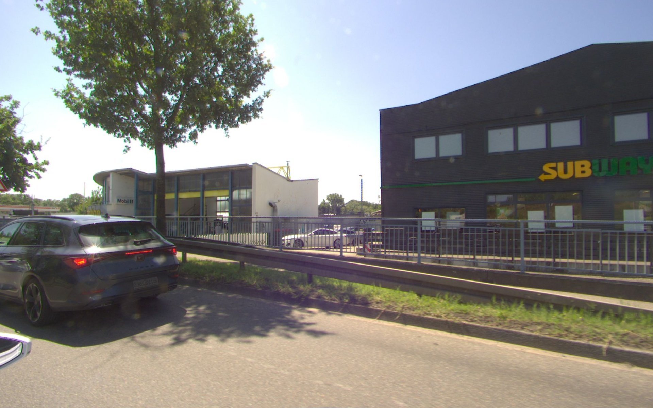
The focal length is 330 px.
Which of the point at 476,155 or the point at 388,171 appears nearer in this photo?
the point at 476,155

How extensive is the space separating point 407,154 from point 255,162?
13640 mm

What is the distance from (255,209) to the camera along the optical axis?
2616cm

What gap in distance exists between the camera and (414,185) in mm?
16396

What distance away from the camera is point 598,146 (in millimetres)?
13244

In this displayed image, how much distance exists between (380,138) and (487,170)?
5.31m

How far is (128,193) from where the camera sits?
31440 mm

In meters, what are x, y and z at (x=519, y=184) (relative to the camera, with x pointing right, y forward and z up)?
(8.32, 14.45, 1.06)

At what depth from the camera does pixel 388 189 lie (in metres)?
17.1

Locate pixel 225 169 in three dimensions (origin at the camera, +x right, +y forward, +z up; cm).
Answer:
(-832, 2737, 320)

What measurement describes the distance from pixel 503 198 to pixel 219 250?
50.9 ft

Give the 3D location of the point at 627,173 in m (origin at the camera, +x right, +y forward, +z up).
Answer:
(11.47, 12.73, 1.35)

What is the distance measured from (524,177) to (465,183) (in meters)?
2.37

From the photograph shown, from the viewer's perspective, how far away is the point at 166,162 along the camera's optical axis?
929 centimetres

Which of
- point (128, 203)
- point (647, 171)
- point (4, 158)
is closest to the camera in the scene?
point (647, 171)

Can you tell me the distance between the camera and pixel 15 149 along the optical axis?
14791 millimetres

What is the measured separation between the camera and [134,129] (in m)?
10.3

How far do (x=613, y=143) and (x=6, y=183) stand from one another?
24612 millimetres

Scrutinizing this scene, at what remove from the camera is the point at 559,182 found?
543 inches

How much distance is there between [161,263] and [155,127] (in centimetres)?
524

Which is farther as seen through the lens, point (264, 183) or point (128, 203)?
point (128, 203)

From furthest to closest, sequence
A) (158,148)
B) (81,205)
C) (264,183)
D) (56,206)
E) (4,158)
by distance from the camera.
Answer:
(56,206) > (81,205) > (264,183) > (4,158) > (158,148)

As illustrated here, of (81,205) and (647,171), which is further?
(81,205)
